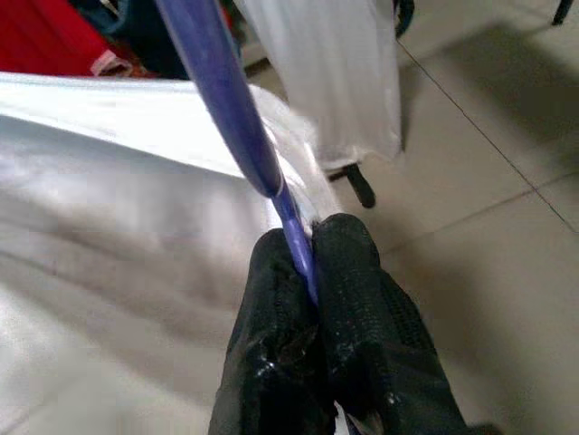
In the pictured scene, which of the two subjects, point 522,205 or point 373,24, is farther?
point 522,205

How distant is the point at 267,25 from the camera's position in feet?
2.18

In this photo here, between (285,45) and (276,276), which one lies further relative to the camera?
(285,45)

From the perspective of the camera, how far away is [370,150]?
85.2 centimetres

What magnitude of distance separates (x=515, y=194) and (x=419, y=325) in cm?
97.8

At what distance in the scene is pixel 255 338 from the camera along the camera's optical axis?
0.198 ft

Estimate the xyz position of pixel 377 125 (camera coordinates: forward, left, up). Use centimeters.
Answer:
(78.2, -18.6, 18.8)

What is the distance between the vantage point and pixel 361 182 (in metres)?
0.94

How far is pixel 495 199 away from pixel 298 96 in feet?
1.76

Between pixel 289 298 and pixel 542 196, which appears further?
pixel 542 196

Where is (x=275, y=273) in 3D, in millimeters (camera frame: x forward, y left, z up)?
(72, 3, -12)

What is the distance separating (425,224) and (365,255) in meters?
0.86

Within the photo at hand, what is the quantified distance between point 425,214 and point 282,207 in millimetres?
869

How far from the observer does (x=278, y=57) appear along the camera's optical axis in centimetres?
70.9

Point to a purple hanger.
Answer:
[237,119]

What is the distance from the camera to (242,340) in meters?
0.06

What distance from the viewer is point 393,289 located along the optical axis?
6.7 centimetres

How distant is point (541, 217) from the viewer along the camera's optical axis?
85.4 centimetres
